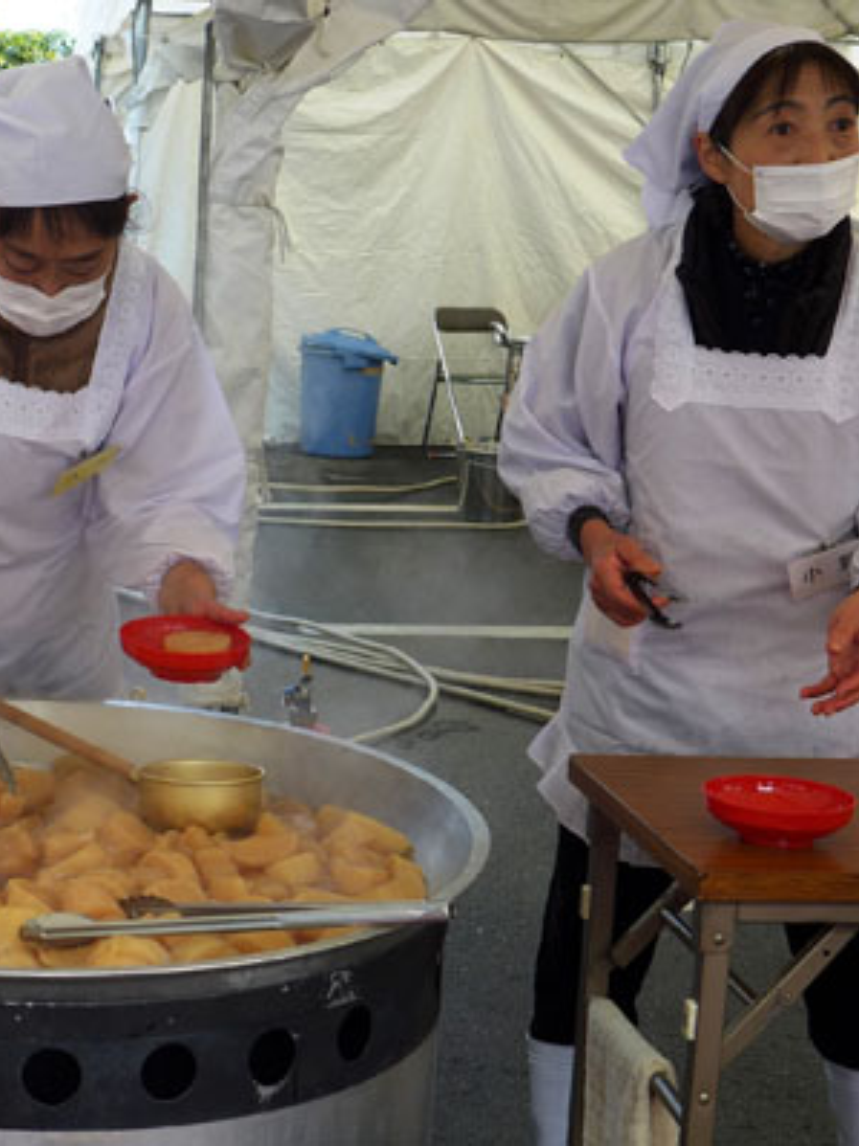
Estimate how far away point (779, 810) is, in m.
1.800
